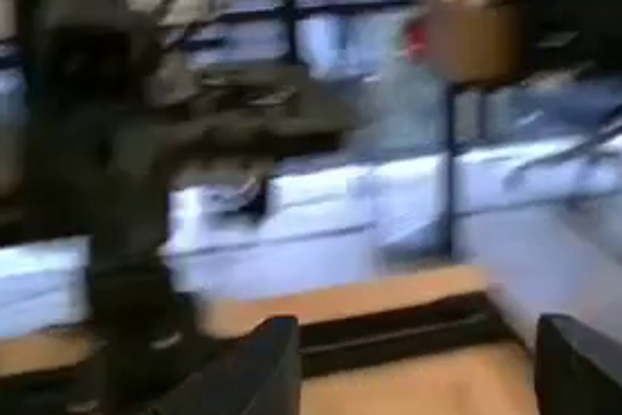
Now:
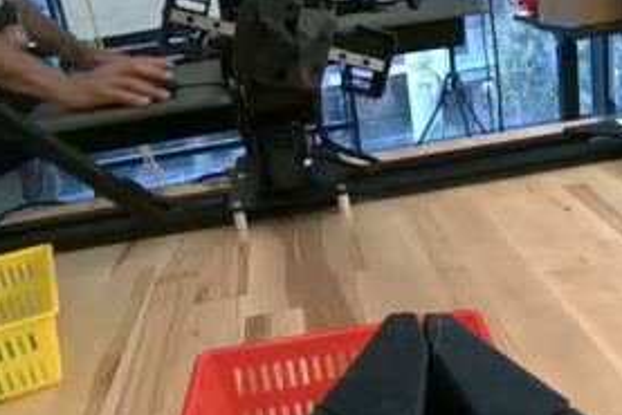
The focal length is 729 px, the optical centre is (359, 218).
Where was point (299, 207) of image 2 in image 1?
[151, 396]
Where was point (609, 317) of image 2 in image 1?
out of view
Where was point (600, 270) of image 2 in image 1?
out of view
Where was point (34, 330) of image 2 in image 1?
out of view
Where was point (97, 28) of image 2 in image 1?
out of view
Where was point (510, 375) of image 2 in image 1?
on the gripper
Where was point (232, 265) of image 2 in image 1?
out of view
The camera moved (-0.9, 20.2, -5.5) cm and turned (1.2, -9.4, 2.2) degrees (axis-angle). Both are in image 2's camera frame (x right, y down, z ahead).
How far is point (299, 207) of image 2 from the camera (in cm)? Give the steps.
Same point in image 1: (151, 396)
Lens distortion: small
With the camera's turn undone = (151, 396) rotated by (-1.2, 9.4, -2.2) degrees = (282, 412)
Shift in y = 412 - 207 = 205 px
Pixels from centre = 412 - 218 = 194 px
Depth = (focal length * move down - pixels from centre * move ahead) / shift = (729 * 20.2 - 194 * (-5.5)) / 205 = (14725.8 - (-1067)) / 205 = 15792.8 / 205 = 77.0 cm
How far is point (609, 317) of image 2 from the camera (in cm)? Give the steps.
Same point in image 1: out of view, so can't triangulate
Depth by eye ≈ 47.5 cm
